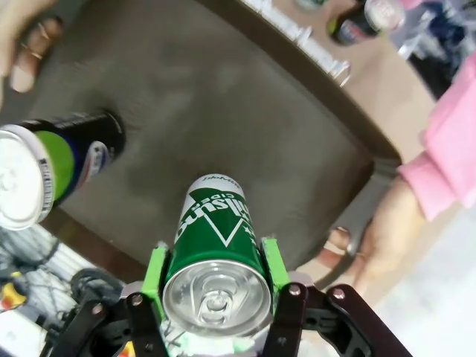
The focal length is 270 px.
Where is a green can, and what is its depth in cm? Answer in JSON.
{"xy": [217, 245], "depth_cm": 11.7}
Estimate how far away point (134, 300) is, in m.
0.09
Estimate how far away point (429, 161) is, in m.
0.20
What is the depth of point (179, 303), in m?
0.11
